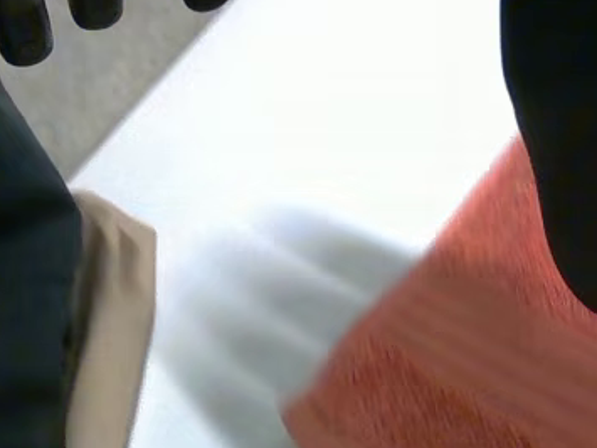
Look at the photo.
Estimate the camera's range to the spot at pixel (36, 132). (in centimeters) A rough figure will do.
around 56 centimeters

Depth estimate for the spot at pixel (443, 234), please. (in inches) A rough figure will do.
around 9 inches

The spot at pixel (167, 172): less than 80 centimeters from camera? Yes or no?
yes

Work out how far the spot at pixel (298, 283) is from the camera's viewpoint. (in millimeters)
around 264 millimeters

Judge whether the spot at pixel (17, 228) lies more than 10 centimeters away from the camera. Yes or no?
yes

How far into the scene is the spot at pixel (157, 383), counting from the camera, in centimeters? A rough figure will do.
around 28 centimeters

